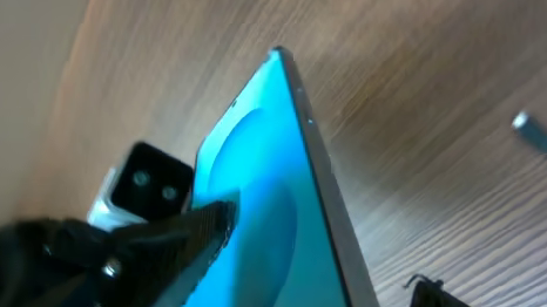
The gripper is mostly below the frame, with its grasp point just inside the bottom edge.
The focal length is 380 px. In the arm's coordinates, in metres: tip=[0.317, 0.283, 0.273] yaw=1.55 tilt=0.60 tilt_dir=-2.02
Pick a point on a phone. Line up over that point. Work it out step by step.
Phone: at (268, 218)
Going straight down, the gripper lands at: (256, 293)
Error right in the image ≈ -0.005 m (measured in the arm's xy plane; from this camera angle, the point appears right of the landing spot)
Error up in the image ≈ 0.014 m
Image right, in the arm's axes = (cos(yaw), sin(yaw)) = (cos(1.55), sin(1.55)) = (0.021, 1.000)
Image up, in the arm's axes = (-sin(yaw), cos(yaw)) = (-1.000, 0.021)
Move = error right × image right + error up × image up = -0.005 × (0.021, 1.000) + 0.014 × (-1.000, 0.021) = (-0.014, -0.005) m
Target = tip + move = (0.317, 0.283) + (-0.014, -0.005) = (0.303, 0.278) m
Length of the move = √((-0.014)² + (-0.005)²) = 0.015 m
Already lined up (within 0.02 m)? 0.015 < 0.02, so yes
